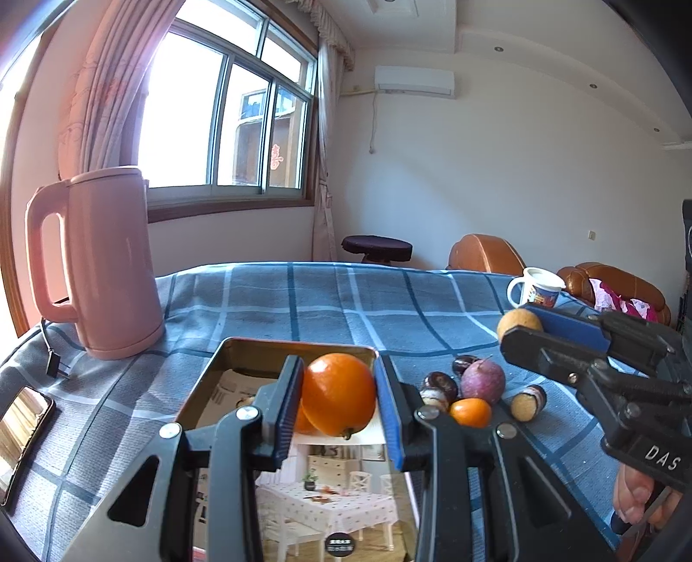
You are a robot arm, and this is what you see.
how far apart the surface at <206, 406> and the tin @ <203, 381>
Around 0.1 ft.

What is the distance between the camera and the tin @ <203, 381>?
Around 0.6 ft.

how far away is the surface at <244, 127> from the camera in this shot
Around 4.6 ft.

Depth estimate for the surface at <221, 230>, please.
Around 4.4 ft.

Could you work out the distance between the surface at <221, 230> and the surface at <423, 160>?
Around 6.3 ft.

